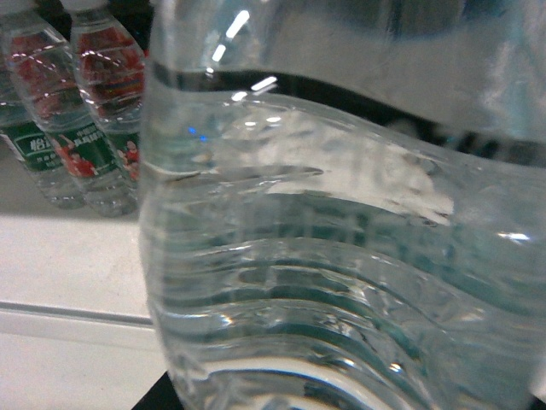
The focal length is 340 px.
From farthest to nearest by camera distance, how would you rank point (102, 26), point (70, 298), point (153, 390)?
1. point (70, 298)
2. point (102, 26)
3. point (153, 390)

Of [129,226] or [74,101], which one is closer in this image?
[74,101]

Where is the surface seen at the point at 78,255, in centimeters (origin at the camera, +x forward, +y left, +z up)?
(35.1, 21.0, -4.4)

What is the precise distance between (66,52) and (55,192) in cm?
17.1

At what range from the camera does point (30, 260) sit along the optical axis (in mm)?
352

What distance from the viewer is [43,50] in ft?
0.88

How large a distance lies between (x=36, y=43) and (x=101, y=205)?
16.3cm

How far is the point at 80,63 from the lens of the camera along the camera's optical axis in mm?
264

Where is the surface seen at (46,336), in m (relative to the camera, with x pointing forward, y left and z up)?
(0.318, 0.221, -0.115)

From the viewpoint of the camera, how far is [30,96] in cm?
28.6

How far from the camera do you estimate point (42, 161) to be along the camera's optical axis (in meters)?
0.35

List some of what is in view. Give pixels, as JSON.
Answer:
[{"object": "clear ribbed bottle", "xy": [341, 255]}]

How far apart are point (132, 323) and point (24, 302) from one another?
0.368 feet

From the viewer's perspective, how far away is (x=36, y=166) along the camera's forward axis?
354 mm

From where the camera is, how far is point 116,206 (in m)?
0.37

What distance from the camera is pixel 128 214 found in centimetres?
38.7

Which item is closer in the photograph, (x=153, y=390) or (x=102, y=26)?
(x=153, y=390)

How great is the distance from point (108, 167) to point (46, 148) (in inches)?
2.75
